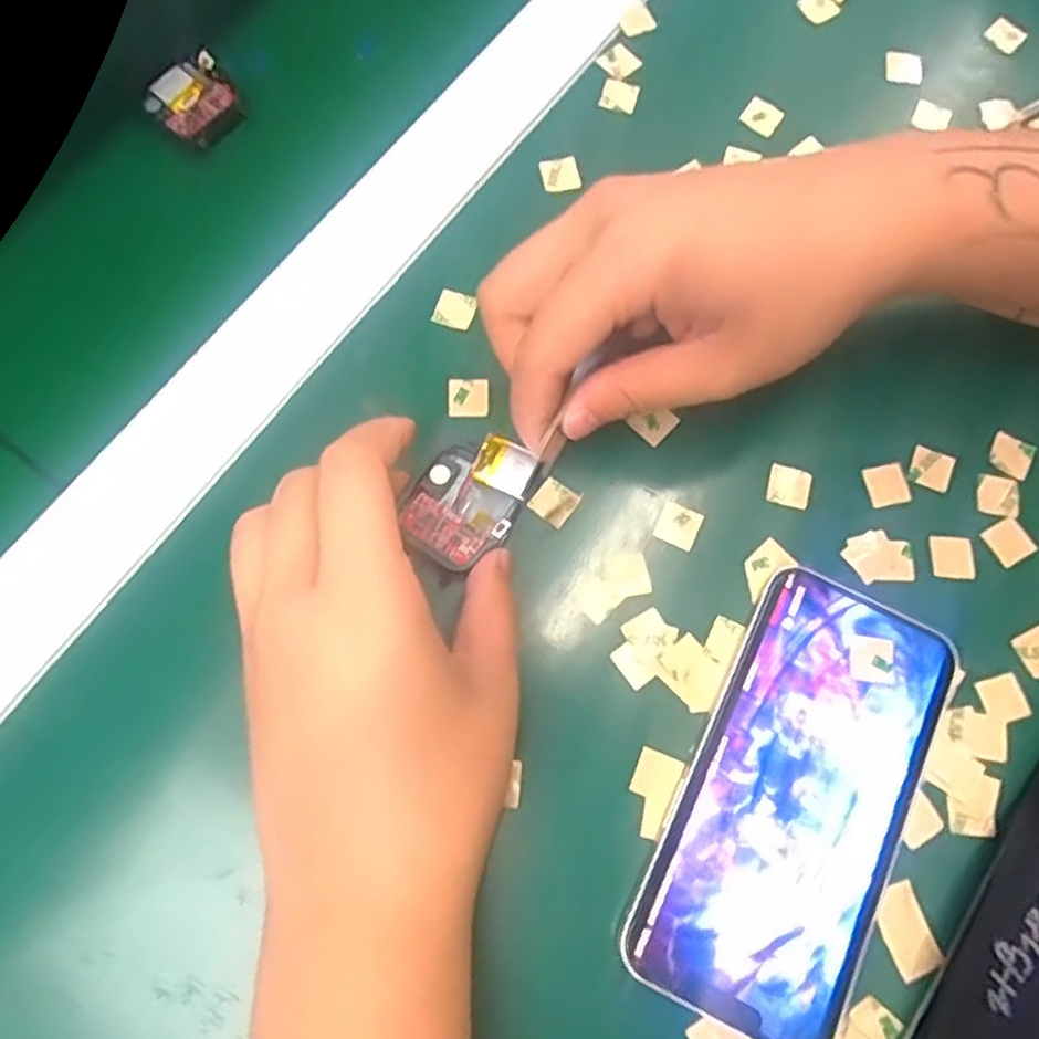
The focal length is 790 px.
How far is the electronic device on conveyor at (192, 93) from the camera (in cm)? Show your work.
Opposite edges: (168, 68), (220, 138)
True size ≈ 3.7 cm
Size in pixels = √((220 - 168)² + (138 - 68)²) = 87 px
Distance from the camera = focal length · true size / size in pixels = 790 · 3.7 / 87 = 33.6 cm
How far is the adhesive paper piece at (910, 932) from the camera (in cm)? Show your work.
Opposite edges: (889, 885), (928, 975)
True size ≈ 3.2 cm
Size in pixels = √((928 - 889)² + (975 - 885)²) = 98 px
Distance from the camera = focal length · true size / size in pixels = 790 · 3.2 / 98 = 25.8 cm
